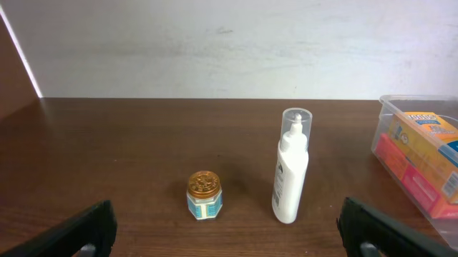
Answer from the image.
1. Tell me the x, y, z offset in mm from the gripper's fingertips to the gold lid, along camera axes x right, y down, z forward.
(-29, 34, 178)
